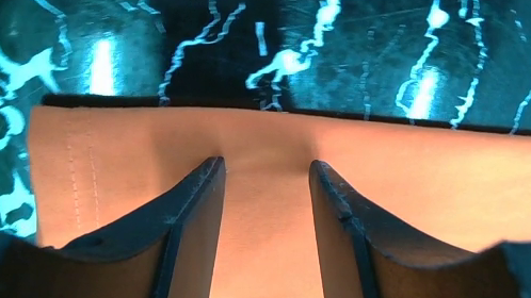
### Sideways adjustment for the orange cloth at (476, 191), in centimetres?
right: 9.0 centimeters

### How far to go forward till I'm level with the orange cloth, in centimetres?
approximately 0.8 centimeters

